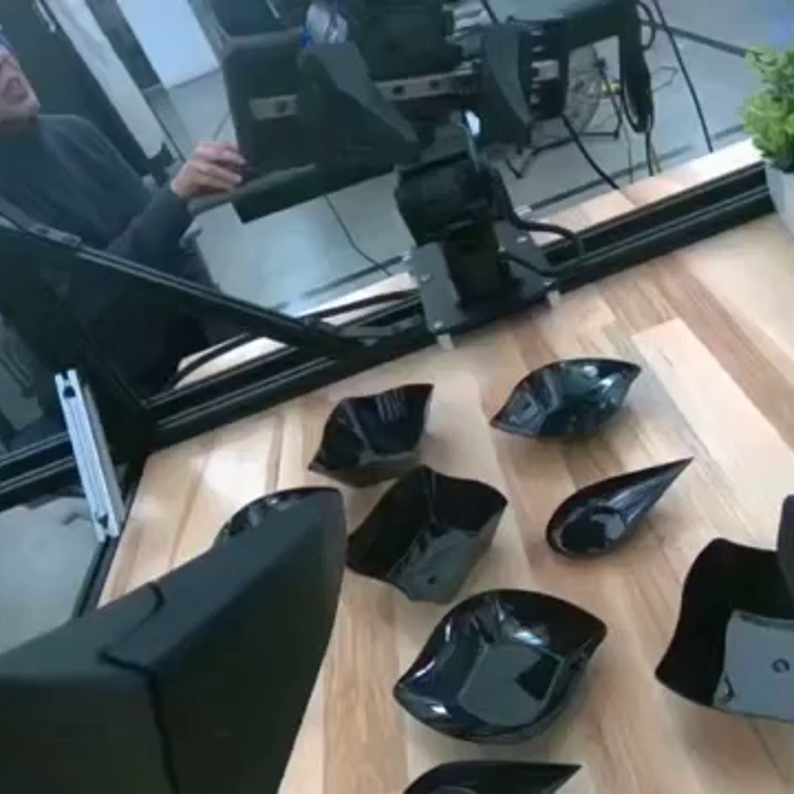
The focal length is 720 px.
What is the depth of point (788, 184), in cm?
58.7
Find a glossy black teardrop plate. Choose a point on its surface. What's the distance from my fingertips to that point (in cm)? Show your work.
Where the fingertips would meet: pixel (565, 522), depth: about 10.9 cm
Glossy black teardrop plate: pixel (484, 687), depth: about 34.7 cm
Forward = object depth - fingertip depth = 34.7 - 10.9 = 23.8 cm
Right of the fingertips: about -1.6 cm
Down from the fingertips: about 12.1 cm
Distance = sqrt(forward^2 + right^2 + down^2) = sqrt(23.8^2 + (-1.6)^2 + 12.1^2) = 26.7 cm
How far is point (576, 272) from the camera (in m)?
0.668
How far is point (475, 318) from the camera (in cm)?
64.9
